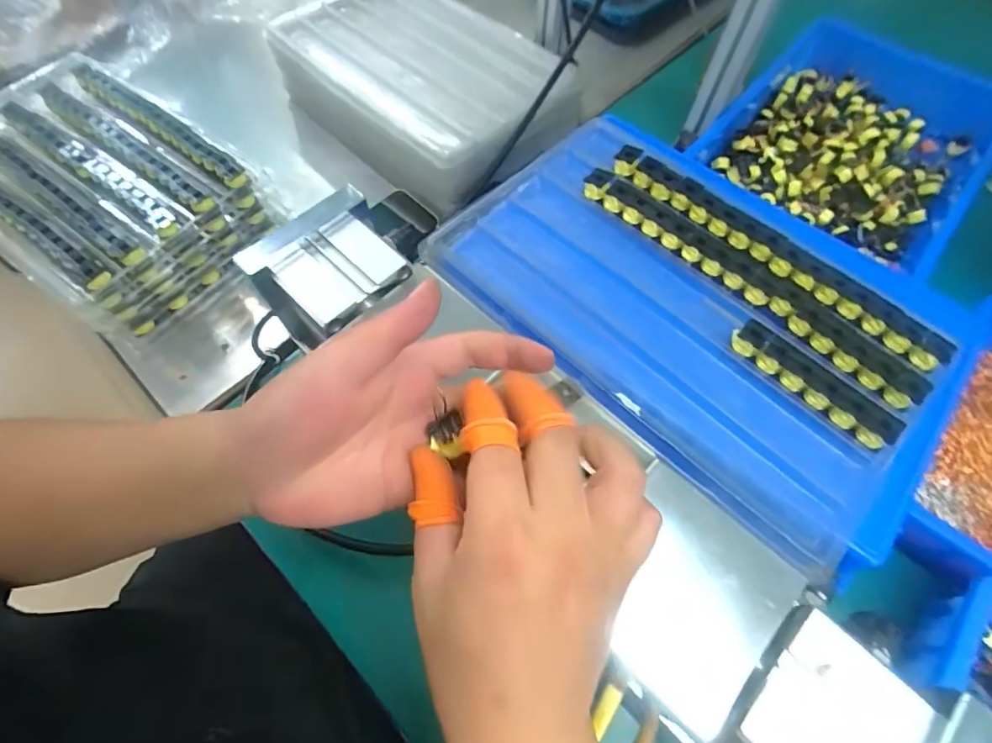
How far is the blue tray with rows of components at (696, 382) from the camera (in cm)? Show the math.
Endpoints: (465, 209), (886, 555)
Actual size ~ 38.3 cm
Apparent size = sqrt((886 - 465)**2 + (555 - 209)**2) = 545 px
Focal length ~ 490 px
Depth = focal length * actual size / apparent size = 490 * 38.3 / 545 = 34.4 cm
